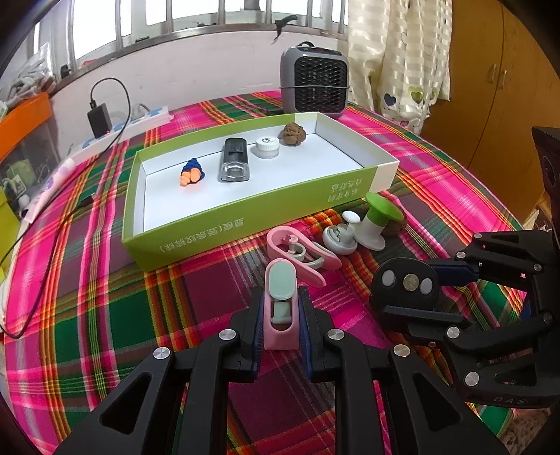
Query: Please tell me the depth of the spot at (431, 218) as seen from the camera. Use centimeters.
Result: It's roughly 18.1 centimeters from the lens.
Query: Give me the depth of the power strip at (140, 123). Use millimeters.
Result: Approximately 309 millimeters.
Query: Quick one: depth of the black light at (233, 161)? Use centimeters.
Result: Maybe 18.8 centimeters.
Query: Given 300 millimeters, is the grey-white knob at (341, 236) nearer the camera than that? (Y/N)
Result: Y
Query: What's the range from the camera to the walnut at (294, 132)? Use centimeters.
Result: 23.4 centimeters from the camera.
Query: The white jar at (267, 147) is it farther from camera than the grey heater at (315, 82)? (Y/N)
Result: N
